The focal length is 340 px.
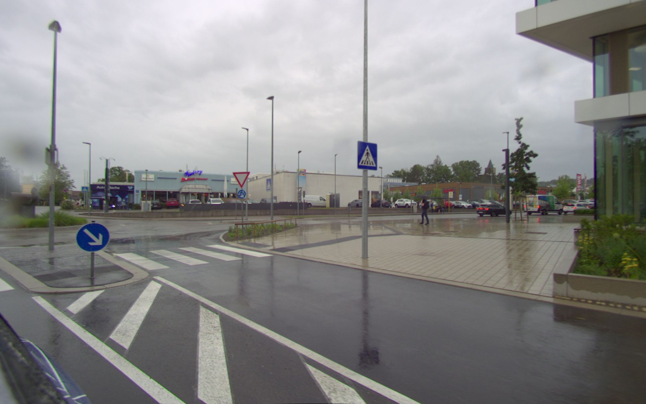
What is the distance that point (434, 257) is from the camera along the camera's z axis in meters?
8.60

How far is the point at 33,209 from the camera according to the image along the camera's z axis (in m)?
23.6

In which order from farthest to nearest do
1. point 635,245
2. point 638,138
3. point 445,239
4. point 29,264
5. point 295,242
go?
point 638,138
point 295,242
point 445,239
point 29,264
point 635,245

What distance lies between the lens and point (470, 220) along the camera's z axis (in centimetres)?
5939

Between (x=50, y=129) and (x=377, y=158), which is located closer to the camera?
(x=377, y=158)

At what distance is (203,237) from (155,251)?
98.5 ft

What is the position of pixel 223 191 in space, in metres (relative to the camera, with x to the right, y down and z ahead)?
(-17.09, -1.70, 60.91)

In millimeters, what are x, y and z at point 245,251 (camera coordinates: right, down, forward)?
(-2311, 1589, 10740)

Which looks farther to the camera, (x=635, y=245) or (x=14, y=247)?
(x=14, y=247)

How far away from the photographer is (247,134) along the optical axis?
30.6 m

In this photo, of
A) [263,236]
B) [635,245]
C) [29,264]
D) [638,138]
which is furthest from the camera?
[638,138]

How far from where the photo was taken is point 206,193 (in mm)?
56996

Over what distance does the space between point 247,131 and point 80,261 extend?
23.1m

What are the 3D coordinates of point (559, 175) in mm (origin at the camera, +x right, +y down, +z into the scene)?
(52985, -5358, 73687)

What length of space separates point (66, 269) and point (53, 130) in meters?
6.86

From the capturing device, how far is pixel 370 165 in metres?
9.13

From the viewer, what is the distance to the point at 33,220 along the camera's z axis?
20448mm

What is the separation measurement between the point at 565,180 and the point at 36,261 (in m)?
88.6

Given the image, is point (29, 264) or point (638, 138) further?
point (638, 138)

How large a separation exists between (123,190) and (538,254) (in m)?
63.5

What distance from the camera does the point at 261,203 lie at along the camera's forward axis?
4325cm

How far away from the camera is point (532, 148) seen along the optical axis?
25.4 meters

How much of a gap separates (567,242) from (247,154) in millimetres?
25179
